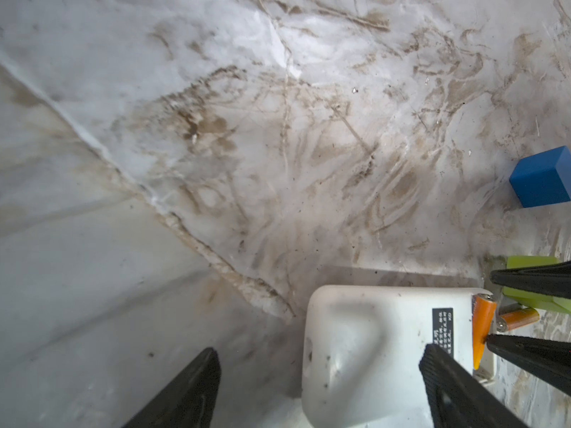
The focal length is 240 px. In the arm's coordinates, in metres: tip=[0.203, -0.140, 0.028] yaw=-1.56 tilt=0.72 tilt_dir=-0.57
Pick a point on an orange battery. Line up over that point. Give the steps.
Orange battery: at (485, 305)
Where the gripper would land: (310, 358)
Offset right in the image ~ 0.109 m
Offset up in the image ~ 0.012 m
Image right, in the arm's axes = (cos(yaw), sin(yaw)) = (cos(-1.56), sin(-1.56)) = (0.011, -1.000)
Image up, in the arm's axes = (-sin(yaw), cos(yaw)) = (1.000, 0.011)
Move = offset right * image right + offset up * image up = 0.109 * (0.011, -1.000) + 0.012 * (1.000, 0.011) = (0.013, -0.109) m
Goal = tip + move = (0.203, -0.140) + (0.013, -0.109) = (0.216, -0.249) m
Distance to move = sqrt(0.013**2 + (-0.109)**2) = 0.110 m
Lined up before the move (within 0.02 m)? 0.110 >= 0.02, so no
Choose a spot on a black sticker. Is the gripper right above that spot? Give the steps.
Black sticker: at (442, 314)
Where the gripper would land: (310, 358)
Offset right in the image ~ 0.075 m
Offset up in the image ~ 0.010 m
Image right, in the arm's axes = (cos(yaw), sin(yaw)) = (cos(-1.56), sin(-1.56)) = (0.011, -1.000)
Image up, in the arm's axes = (-sin(yaw), cos(yaw)) = (1.000, 0.011)
Move = offset right * image right + offset up * image up = 0.075 * (0.011, -1.000) + 0.010 * (1.000, 0.011) = (0.011, -0.075) m
Goal = tip + move = (0.203, -0.140) + (0.011, -0.075) = (0.214, -0.215) m
Distance to move = sqrt(0.011**2 + (-0.075)**2) = 0.076 m
Lined up (within 0.02 m)? 0.076 >= 0.02, so no
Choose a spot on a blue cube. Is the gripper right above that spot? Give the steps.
Blue cube: at (544, 179)
Where the gripper would land: (310, 358)
Offset right in the image ~ 0.187 m
Offset up in the image ~ 0.093 m
Image right, in the arm's axes = (cos(yaw), sin(yaw)) = (cos(-1.56), sin(-1.56)) = (0.011, -1.000)
Image up, in the arm's axes = (-sin(yaw), cos(yaw)) = (1.000, 0.011)
Move = offset right * image right + offset up * image up = 0.187 * (0.011, -1.000) + 0.093 * (1.000, 0.011) = (0.095, -0.186) m
Goal = tip + move = (0.203, -0.140) + (0.095, -0.186) = (0.298, -0.326) m
Distance to move = sqrt(0.095**2 + (-0.186)**2) = 0.209 m
Lined up (within 0.02 m)? 0.209 >= 0.02, so no
